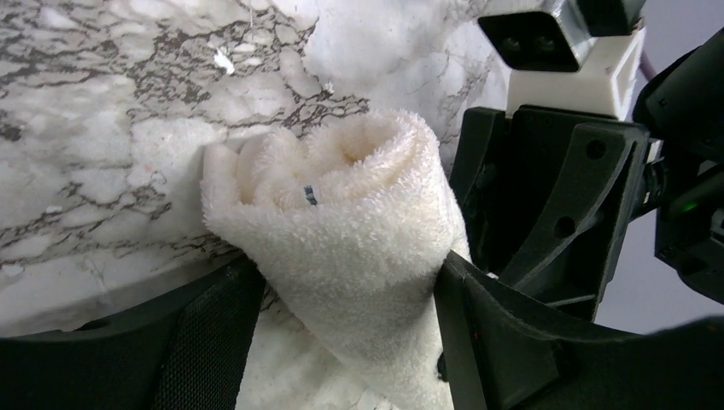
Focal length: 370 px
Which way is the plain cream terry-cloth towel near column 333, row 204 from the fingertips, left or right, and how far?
left by 0.2 cm
